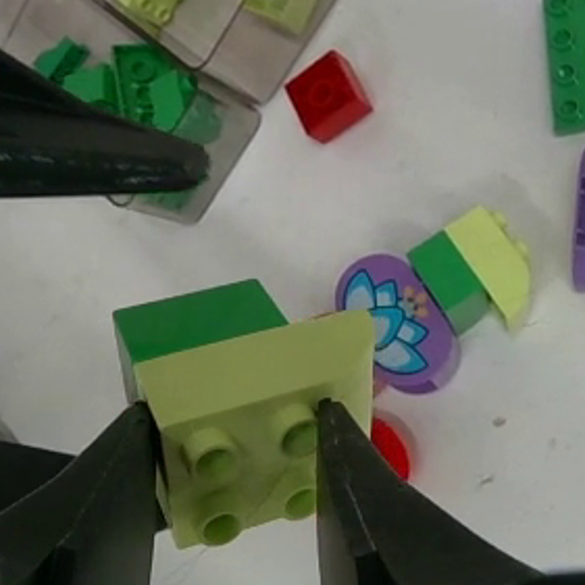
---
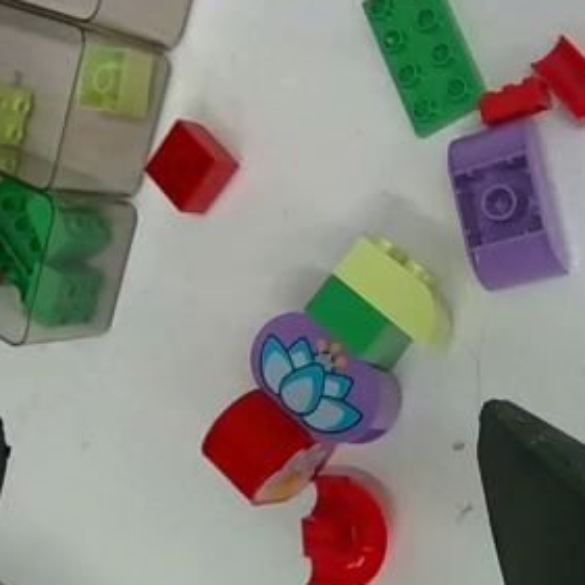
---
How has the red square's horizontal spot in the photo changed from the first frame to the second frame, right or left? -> left
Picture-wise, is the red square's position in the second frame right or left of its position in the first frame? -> left
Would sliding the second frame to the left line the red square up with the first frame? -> no
